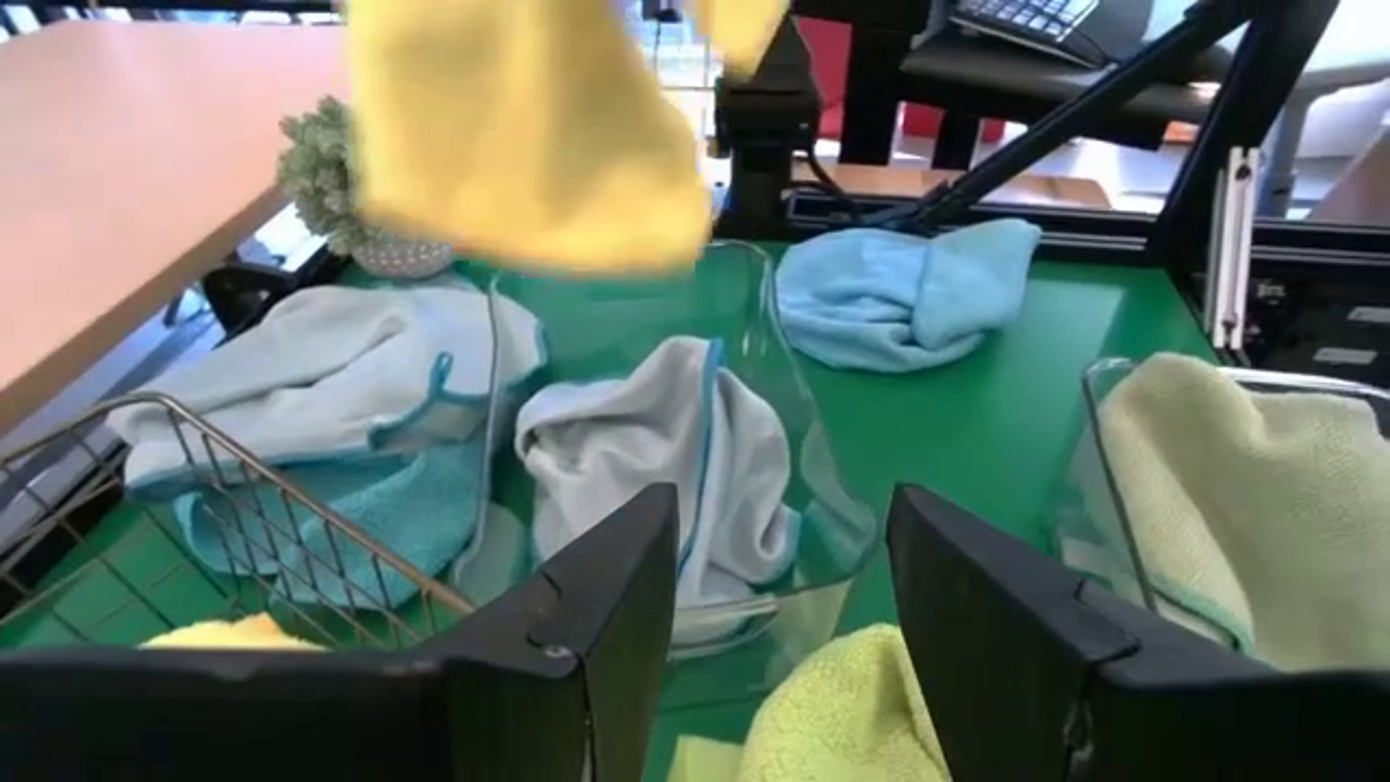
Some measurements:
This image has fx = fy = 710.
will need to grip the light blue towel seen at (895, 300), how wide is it 179 millimetres.
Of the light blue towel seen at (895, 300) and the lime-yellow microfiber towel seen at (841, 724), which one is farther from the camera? The light blue towel.
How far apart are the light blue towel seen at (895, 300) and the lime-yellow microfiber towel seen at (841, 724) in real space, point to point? 329 millimetres.
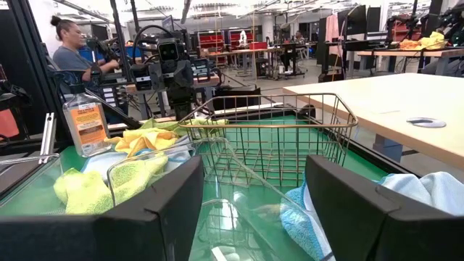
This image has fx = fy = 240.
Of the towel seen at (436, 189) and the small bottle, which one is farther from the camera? The small bottle.
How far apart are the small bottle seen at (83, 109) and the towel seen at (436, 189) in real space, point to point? 713 millimetres.
